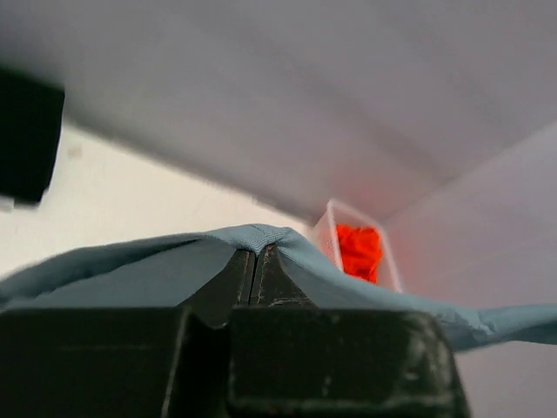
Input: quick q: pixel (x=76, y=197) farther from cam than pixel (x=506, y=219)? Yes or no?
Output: no
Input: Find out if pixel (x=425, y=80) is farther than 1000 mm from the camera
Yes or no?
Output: no
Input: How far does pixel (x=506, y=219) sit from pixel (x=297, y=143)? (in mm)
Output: 550
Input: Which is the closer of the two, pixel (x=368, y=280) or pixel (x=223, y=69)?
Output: pixel (x=223, y=69)
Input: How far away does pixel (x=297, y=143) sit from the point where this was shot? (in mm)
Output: 808
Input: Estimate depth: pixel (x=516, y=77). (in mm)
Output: 700
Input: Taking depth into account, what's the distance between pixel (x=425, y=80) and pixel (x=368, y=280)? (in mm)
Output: 575
